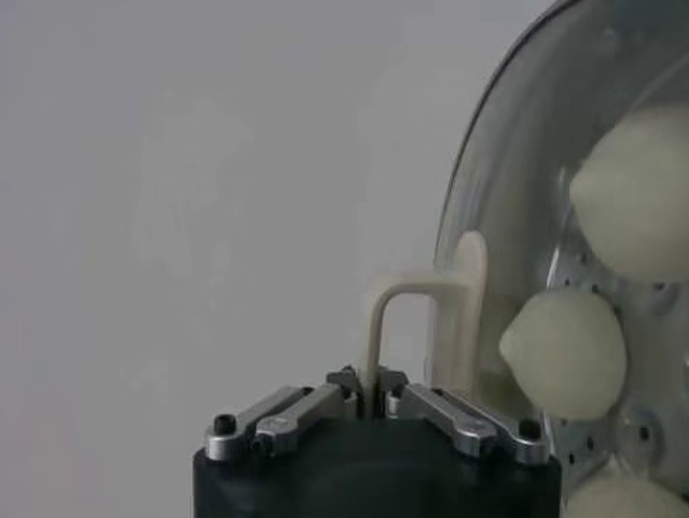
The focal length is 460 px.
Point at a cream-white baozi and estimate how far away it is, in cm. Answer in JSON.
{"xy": [561, 338], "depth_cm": 23.0}
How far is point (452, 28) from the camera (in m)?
0.438
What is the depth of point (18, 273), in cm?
43.6
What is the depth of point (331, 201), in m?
0.450
